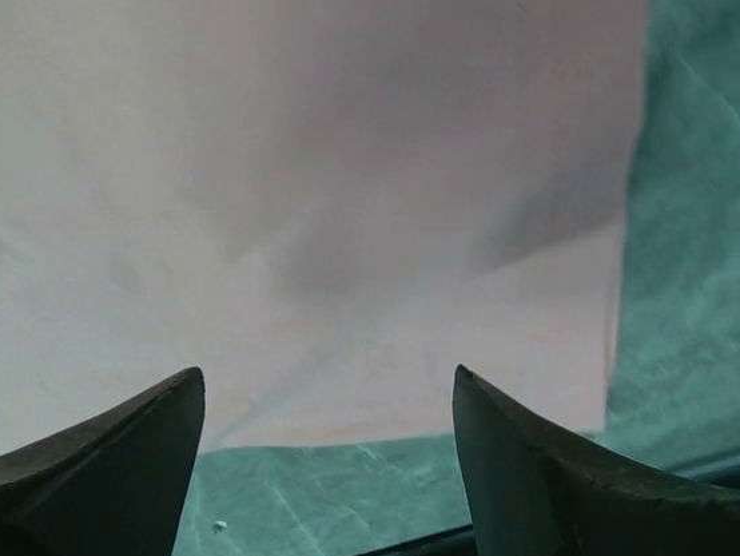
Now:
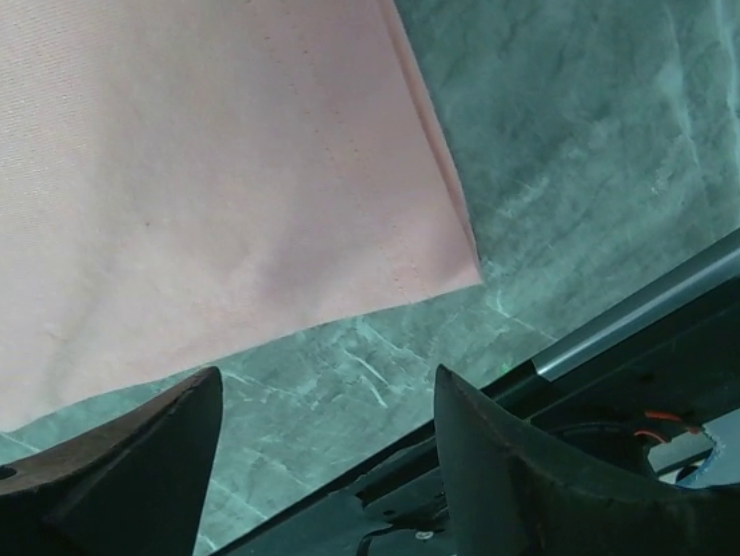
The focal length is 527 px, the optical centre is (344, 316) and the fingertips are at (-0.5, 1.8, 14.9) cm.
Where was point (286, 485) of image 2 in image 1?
[360, 539]
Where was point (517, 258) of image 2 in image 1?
[633, 414]
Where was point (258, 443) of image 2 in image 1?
[356, 503]
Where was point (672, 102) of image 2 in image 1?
out of view
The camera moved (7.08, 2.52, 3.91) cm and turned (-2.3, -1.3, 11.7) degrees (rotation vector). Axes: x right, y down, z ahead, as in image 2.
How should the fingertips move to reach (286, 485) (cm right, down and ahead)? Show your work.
In image 1: (360, 539)
Lens distortion: small
Corrected for the turn = (360, 539) rotated by (2.3, 1.3, -11.7) degrees = (414, 506)
Shift in x = 414 - 286 = 128 px
Pixels from centre = 414 - 344 = 70 px
Depth = (focal length · move right - pixels from centre · move ahead) / shift = (527 · 7.08 - 70 · 3.91) / 128 = (3731.16 - 273.7) / 128 = 3457.46 / 128 = 27.0 cm
Right of the camera = (x - centre x) · depth / focal length = (286 - 344) · 27.0 / 527 = -3.0 cm
Down from the camera = (y - centre y) · depth / focal length = (485 - 316) · 27.0 / 527 = 8.7 cm
From the fingertips = (right, down, depth) - fingertips = (-3.0, 8.7, 27.0) - (-0.5, 1.8, 14.9) = (-2.5, 6.9, 12.1) cm
Between the fingers? no
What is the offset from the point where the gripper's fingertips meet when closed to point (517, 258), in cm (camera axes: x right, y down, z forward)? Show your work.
In image 1: (633, 414)
Lens distortion: small
Corrected for the turn = (633, 414) rotated by (2.3, 1.3, -11.7) degrees = (659, 331)
Shift in x = 659 - 517 = 142 px
Pixels from centre = 659 - 344 = 315 px
Depth = (focal length · move right - pixels from centre · move ahead) / shift = (527 · 7.08 - 315 · 3.91) / 142 = (3731.16 - 1231.65) / 142 = 2499.51 / 142 = 17.6 cm
Right of the camera = (x - centre x) · depth / focal length = (517 - 344) · 17.6 / 527 = 5.8 cm
Down from the camera = (y - centre y) · depth / focal length = (258 - 316) · 17.6 / 527 = -1.9 cm
From the fingertips = (right, down, depth) - fingertips = (5.8, -1.9, 17.6) - (-0.5, 1.8, 14.9) = (6.3, -3.7, 2.7) cm
Between the fingers? no
